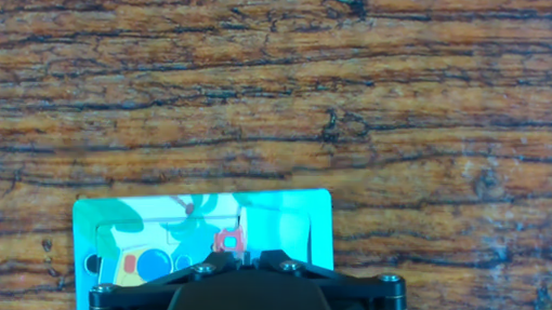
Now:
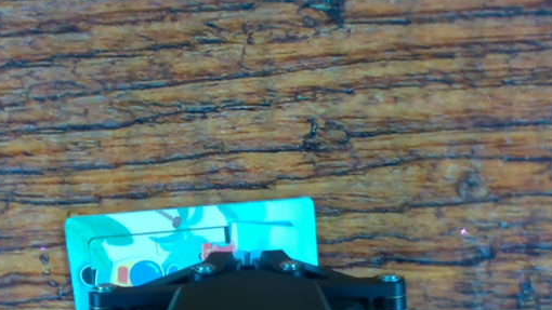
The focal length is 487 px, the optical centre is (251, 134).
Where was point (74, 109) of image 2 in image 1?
[92, 88]
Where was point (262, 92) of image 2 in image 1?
[283, 80]
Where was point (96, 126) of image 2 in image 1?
[114, 106]
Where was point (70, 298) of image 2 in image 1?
[71, 290]
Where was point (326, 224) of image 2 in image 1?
[342, 218]
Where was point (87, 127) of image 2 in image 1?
[104, 107]
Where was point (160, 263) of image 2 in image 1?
[170, 252]
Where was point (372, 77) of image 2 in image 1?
[393, 70]
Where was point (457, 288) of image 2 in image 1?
[474, 292]
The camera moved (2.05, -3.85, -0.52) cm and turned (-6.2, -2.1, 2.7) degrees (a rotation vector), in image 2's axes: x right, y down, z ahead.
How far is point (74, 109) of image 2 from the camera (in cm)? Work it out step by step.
In image 1: (92, 88)
Lens distortion: small
Without the rotation = (92, 88) rotated by (6.2, 2.1, -2.7) degrees = (106, 42)
Parallax in y = 42 − 109 = -67 px
Pixels from centre = 42 − 134 = -92 px
Depth = (focal length × move down − pixels from centre × move ahead) / parallax = (487 × (-3.85) − (-92) × (-0.52)) / (-67) = (-1874.95 − 47.84) / (-67) = -1922.79 / (-67) = 28.7 cm
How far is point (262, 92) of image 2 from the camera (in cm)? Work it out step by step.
In image 1: (283, 80)
Lens distortion: small
Without the rotation = (283, 80) rotated by (6.2, 2.1, -2.7) degrees = (298, 24)
Parallax in y = 24 − 92 = -68 px
Pixels from centre = 24 − 134 = -110 px
Depth = (focal length × move down − pixels from centre × move ahead) / parallax = (487 × (-3.85) − (-110) × (-0.52)) / (-68) = (-1874.95 − 57.2) / (-68) = -1932.15 / (-68) = 28.4 cm
